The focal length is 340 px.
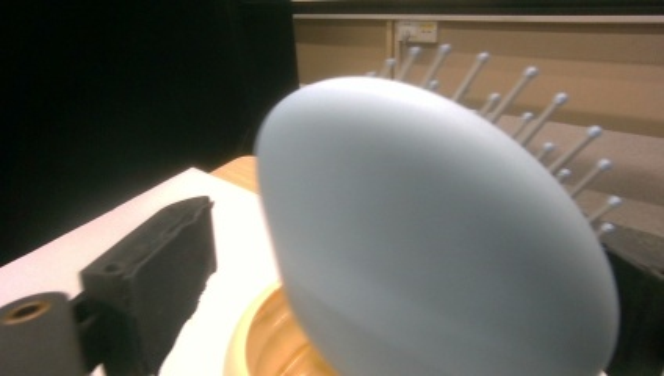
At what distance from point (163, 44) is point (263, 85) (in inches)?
15.13

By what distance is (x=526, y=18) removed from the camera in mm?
1204

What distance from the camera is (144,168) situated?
1.183m

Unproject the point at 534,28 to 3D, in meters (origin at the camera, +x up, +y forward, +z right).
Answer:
(0.591, 1.257, 0.757)

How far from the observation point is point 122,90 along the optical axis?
1079mm

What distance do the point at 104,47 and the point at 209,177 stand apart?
830 mm

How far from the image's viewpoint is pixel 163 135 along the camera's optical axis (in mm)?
1214

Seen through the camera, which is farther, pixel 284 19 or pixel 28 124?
pixel 284 19

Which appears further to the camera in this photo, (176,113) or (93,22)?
(176,113)

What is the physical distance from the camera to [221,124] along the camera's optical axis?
54.58 inches

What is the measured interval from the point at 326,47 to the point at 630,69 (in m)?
1.282

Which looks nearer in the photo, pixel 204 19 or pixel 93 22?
pixel 93 22

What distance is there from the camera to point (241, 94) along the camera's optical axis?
142.3 centimetres

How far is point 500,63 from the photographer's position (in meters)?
1.405

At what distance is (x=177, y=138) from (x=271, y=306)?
122.8cm

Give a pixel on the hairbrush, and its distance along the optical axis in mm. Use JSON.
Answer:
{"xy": [437, 227], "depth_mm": 57}

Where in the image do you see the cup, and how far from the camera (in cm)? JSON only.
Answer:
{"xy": [267, 345], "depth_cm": 17.9}

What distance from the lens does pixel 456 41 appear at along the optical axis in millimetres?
1453

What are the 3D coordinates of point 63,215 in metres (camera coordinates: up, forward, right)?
(-0.081, 0.988, -0.784)
